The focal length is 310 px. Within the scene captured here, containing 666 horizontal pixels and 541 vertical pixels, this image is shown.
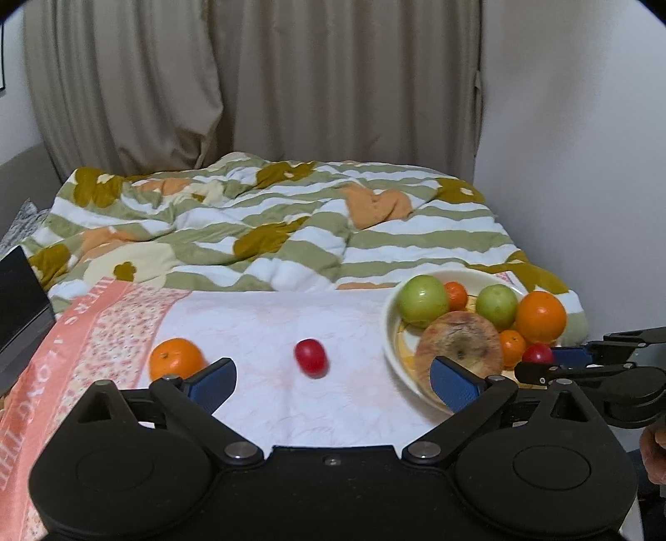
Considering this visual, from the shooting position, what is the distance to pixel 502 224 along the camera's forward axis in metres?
1.079

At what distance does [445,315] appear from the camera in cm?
23.1

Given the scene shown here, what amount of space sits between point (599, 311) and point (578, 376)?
0.704 m

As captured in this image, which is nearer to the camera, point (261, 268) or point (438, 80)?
point (261, 268)

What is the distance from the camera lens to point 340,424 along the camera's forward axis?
0.254 m

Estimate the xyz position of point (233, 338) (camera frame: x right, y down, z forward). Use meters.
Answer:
(-0.109, 0.052, 0.325)

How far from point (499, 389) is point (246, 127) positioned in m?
1.422

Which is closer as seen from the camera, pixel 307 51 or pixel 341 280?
pixel 341 280

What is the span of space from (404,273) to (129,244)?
2.421ft

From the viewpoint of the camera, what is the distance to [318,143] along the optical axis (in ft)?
4.306

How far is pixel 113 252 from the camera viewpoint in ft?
2.307

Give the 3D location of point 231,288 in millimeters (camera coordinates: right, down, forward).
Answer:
(-206, -4, 604)

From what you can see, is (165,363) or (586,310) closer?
(165,363)

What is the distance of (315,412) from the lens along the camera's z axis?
0.263 m

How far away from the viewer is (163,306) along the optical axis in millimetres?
360

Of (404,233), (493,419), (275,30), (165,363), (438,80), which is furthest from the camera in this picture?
(438,80)

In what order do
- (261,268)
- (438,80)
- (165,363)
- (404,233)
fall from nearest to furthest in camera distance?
(165,363) → (261,268) → (404,233) → (438,80)

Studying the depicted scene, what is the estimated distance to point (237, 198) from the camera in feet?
3.319

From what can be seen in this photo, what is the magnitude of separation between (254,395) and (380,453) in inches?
9.32

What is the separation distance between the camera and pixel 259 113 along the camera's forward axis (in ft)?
3.864

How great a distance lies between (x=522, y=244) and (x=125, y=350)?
3.785 feet

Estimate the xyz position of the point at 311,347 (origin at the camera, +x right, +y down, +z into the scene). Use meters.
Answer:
(-0.020, 0.054, 0.290)

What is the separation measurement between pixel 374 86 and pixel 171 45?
34.84 inches
